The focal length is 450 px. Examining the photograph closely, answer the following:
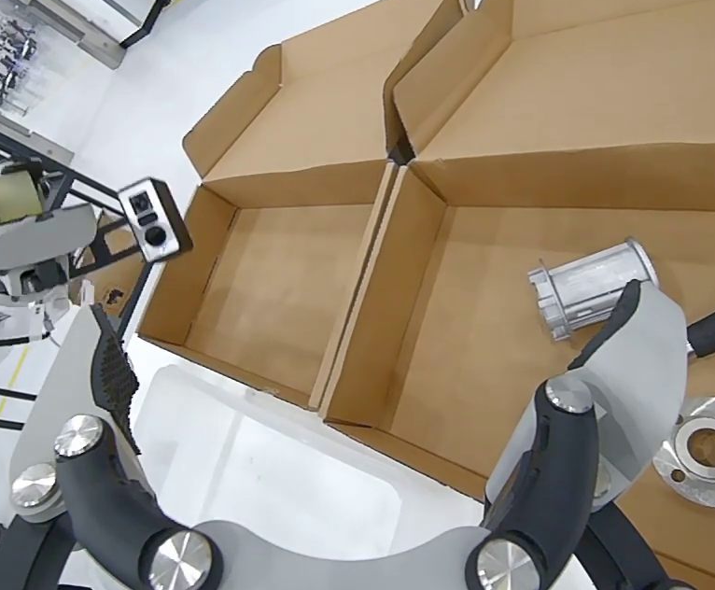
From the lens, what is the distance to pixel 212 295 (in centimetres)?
58.5

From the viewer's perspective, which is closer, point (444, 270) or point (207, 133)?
point (444, 270)

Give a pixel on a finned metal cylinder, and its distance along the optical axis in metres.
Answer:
(591, 287), 0.256 metres

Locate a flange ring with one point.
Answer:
(712, 447)

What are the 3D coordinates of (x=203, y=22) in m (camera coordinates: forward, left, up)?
(2.990, 1.115, 1.909)

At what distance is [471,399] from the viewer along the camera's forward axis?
329 mm

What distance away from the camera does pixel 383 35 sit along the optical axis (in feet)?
1.646

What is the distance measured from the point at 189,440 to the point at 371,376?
27.4 cm

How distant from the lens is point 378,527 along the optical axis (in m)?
0.349

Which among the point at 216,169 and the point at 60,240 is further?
the point at 216,169

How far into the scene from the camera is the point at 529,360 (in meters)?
0.312

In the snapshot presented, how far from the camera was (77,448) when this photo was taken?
0.077 meters

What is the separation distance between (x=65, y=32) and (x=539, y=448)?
480.4cm

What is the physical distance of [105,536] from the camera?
0.221 ft

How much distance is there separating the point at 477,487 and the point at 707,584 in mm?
120

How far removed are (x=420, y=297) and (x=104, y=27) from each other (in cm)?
463.2

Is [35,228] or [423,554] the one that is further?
[35,228]

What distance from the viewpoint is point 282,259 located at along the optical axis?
1.722ft

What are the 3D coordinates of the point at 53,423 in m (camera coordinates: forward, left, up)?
(0.087, 0.059, -0.025)
